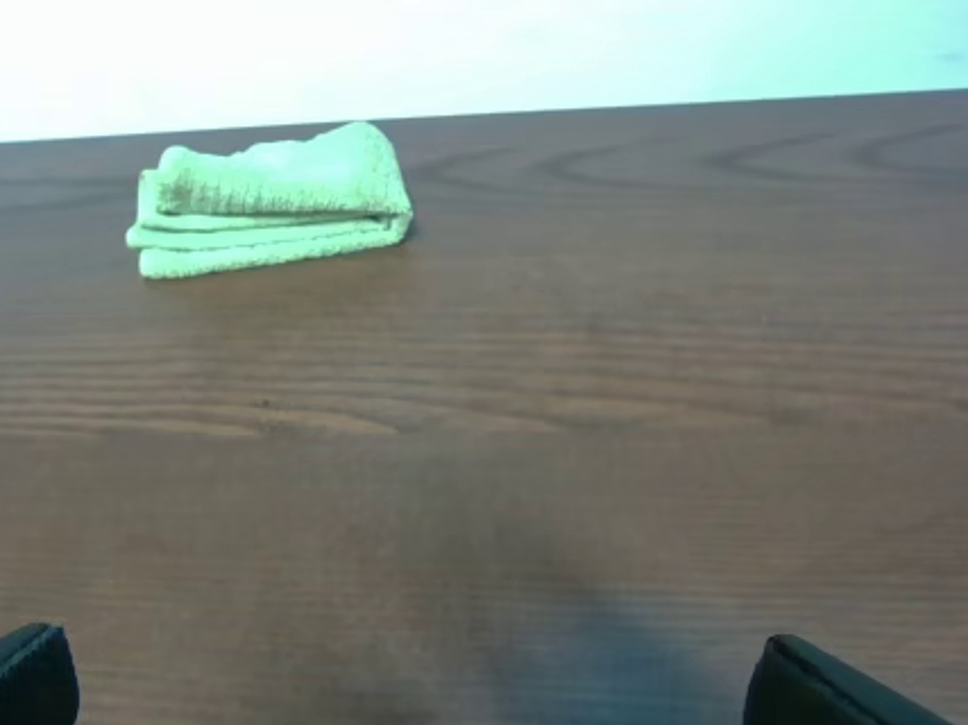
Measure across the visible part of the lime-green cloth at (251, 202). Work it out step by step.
Physical size ~ 15.5 cm
Endpoints: (136, 218), (403, 181)
Size in the image = sqrt((403 - 136)**2 + (218 - 181)**2) = 270 px
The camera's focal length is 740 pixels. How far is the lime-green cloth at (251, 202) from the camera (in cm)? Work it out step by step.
Depth = focal length * physical size / size in the image = 740 * 15.5 / 270 = 42.5 cm
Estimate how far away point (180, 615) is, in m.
0.264
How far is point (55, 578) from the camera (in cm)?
27.9
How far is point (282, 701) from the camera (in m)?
0.238
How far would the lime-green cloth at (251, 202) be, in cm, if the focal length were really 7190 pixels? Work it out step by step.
Depth = focal length * physical size / size in the image = 7190 * 15.5 / 270 = 412.8 cm
